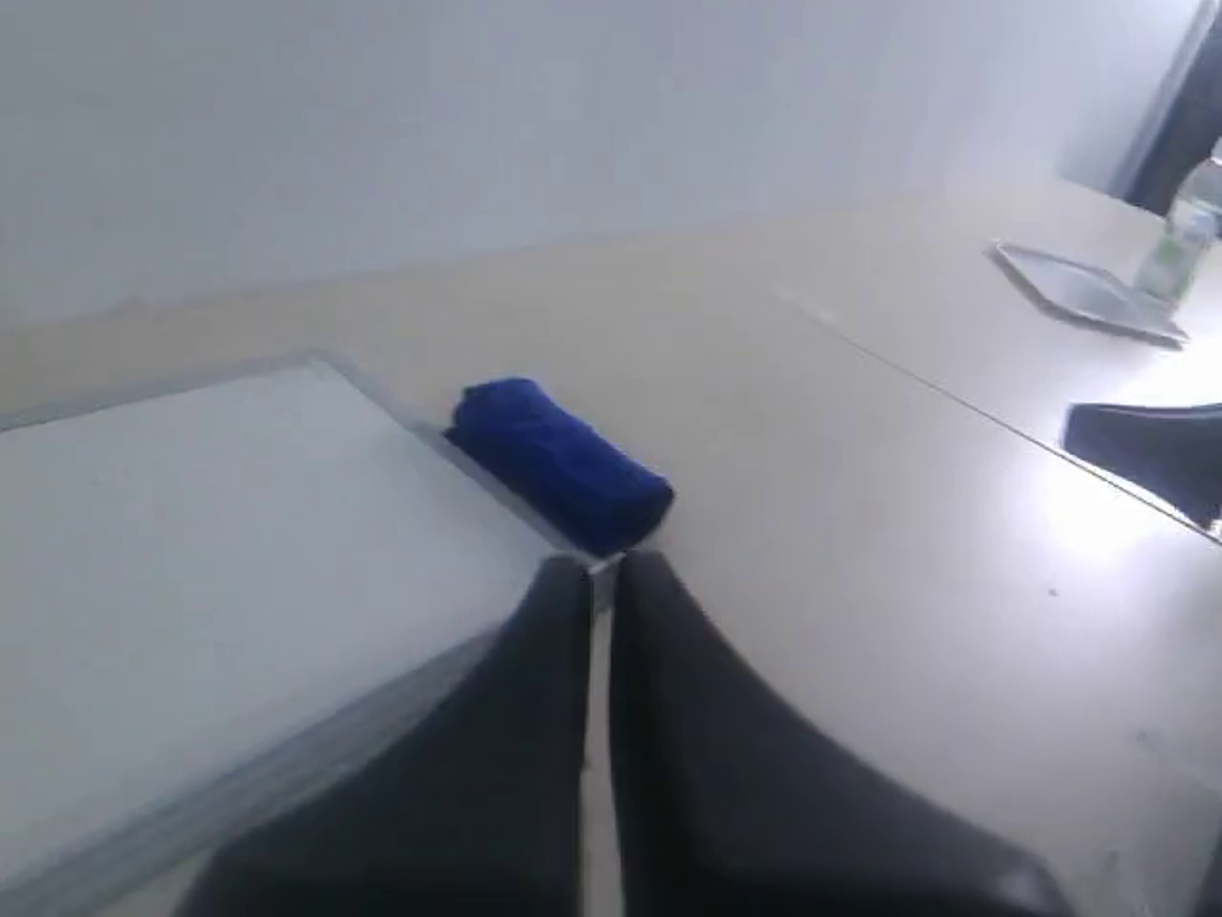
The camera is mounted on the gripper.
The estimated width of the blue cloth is 6 centimetres.
